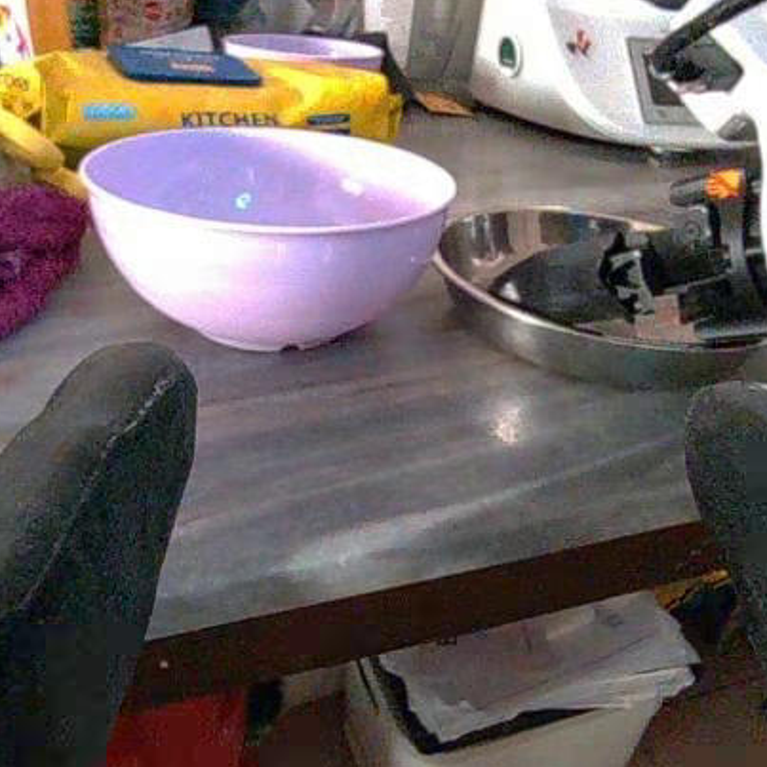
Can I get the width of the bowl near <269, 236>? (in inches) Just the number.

4.7

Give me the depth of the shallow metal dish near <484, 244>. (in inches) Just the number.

14.4

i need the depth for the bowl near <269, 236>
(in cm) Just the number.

24.5

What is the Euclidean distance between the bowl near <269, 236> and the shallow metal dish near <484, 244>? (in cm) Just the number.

14.6

